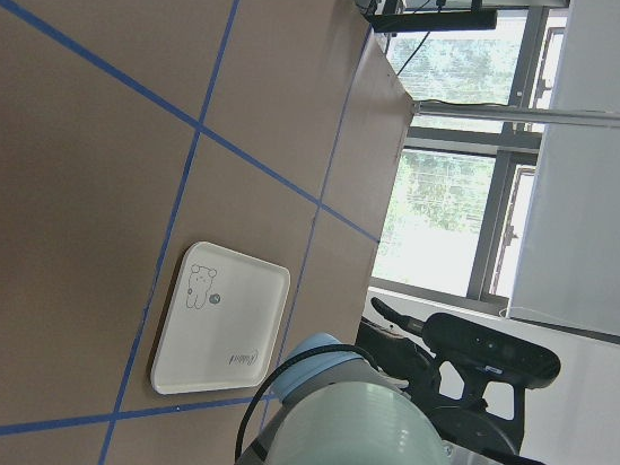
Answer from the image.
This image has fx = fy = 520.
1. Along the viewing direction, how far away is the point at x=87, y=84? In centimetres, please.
56.2
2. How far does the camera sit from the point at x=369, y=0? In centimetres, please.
126.3
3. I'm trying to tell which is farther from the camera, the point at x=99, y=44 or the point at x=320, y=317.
point at x=320, y=317
